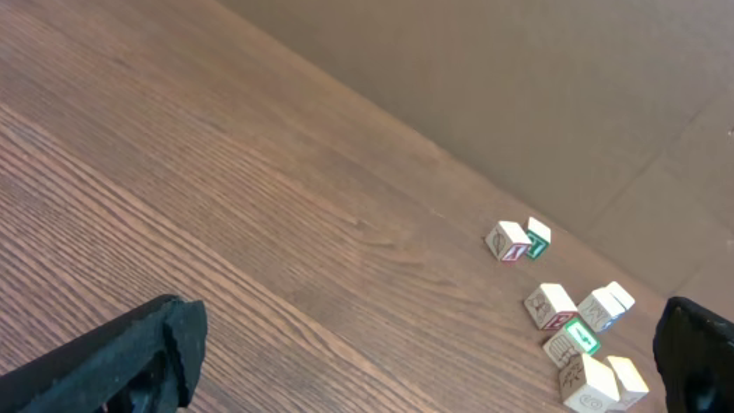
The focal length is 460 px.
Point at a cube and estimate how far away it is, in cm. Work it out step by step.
Position in the image: (549, 305)
Endpoints: (534, 318), (566, 294)
Apparent span = sqrt((566 - 534)**2 + (318 - 294)**2) = 40 px
Actual span ~ 3.8 cm
Distance from the camera = focal length * actual span / apparent span = 460 * 3.8 / 40 = 43.7 cm
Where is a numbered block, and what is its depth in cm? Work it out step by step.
Position in the image: (506, 240)
Endpoints: (494, 227), (521, 254)
Apparent span = sqrt((521 - 494)**2 + (254 - 227)**2) = 38 px
Actual span ~ 3.9 cm
Distance from the camera = focal length * actual span / apparent span = 460 * 3.9 / 38 = 47.2 cm
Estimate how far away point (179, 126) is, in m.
0.388
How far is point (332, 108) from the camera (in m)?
0.564
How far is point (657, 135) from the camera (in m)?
0.561
